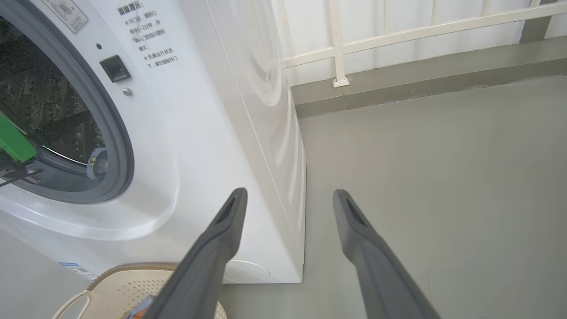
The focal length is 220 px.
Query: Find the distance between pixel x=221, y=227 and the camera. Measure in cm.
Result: 7.9 centimetres
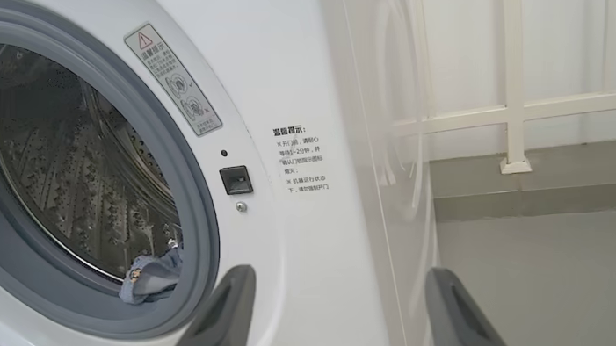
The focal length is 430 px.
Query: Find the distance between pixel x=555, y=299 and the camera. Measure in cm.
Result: 70.8 centimetres
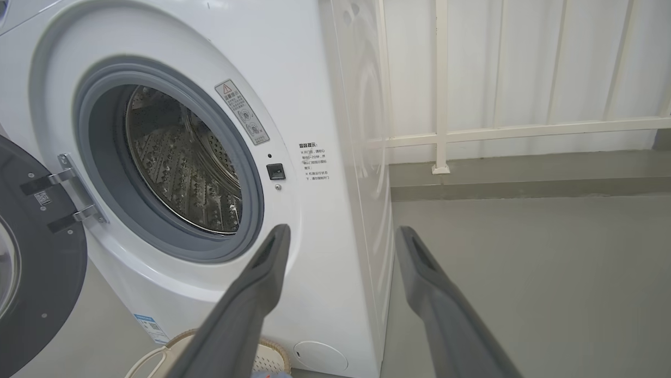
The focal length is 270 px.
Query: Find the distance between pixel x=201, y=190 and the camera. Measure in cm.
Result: 68.3 centimetres
